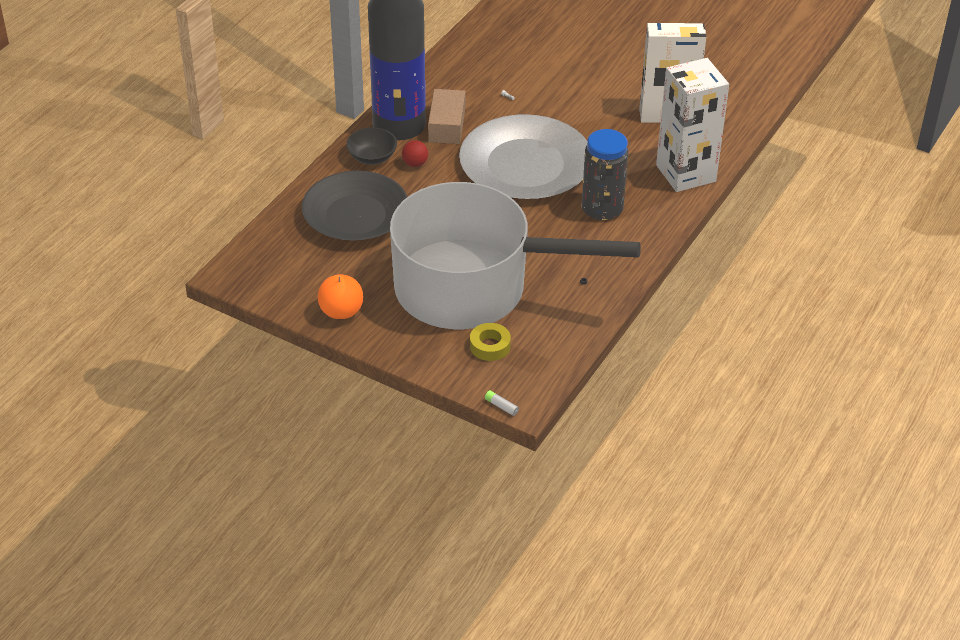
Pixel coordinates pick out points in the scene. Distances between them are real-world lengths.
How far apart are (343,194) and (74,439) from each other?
3.262 ft

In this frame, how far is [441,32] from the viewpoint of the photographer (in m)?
4.424

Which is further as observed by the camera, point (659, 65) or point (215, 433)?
point (215, 433)

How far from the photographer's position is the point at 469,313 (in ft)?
8.286

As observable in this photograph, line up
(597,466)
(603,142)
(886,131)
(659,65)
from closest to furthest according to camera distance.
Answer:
(603,142) → (659,65) → (597,466) → (886,131)

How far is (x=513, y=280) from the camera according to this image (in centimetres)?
253.2

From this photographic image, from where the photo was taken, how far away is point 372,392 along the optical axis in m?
3.530

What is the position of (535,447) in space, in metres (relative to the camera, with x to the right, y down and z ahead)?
(0.077, 0.176, 2.412)

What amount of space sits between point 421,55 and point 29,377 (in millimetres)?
1255

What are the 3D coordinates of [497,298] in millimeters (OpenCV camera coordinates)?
(25, -31, 2526)

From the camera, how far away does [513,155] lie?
282.8 cm

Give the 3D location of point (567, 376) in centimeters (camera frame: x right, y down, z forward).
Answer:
(12.4, 8.0, 248.1)

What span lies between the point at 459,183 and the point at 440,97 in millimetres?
319

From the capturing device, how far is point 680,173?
9.011 feet

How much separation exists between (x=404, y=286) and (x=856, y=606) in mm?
1156

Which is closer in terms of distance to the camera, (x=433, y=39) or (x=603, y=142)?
(x=603, y=142)

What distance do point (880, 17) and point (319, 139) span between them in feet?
4.918

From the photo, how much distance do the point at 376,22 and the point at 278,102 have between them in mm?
1536

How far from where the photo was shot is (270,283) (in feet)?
8.574

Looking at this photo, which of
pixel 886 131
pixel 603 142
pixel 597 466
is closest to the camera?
pixel 603 142

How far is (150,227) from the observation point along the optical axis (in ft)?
12.739

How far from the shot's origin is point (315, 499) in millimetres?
3330
